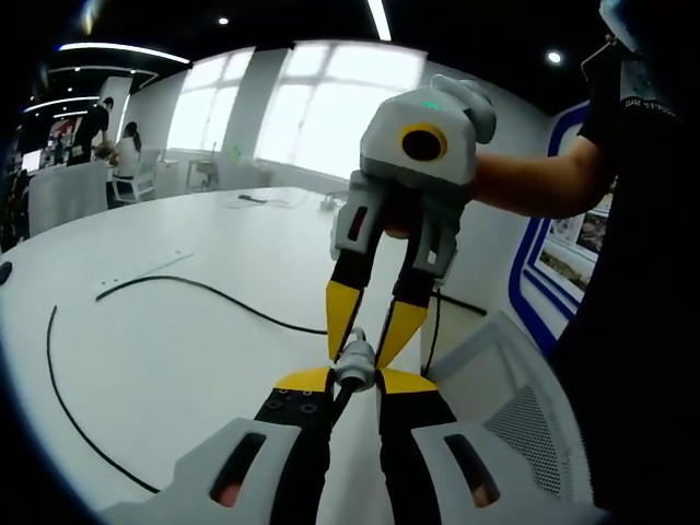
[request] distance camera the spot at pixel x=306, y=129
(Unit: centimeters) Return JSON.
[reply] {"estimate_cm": 230.8}
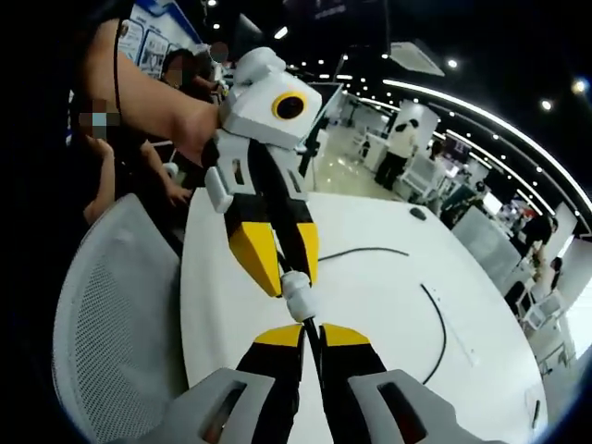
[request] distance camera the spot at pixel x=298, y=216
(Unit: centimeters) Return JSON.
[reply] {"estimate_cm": 14.4}
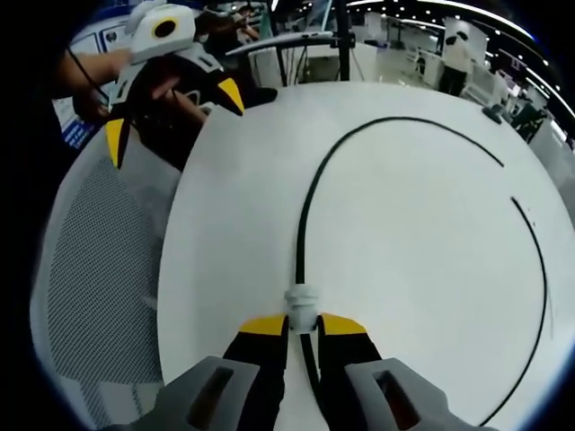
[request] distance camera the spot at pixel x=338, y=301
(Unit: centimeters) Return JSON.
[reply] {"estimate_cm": 14.8}
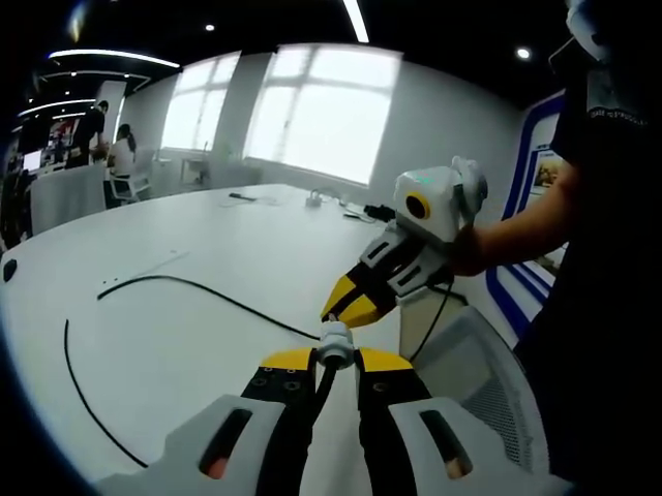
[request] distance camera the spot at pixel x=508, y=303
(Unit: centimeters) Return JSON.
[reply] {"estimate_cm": 140.6}
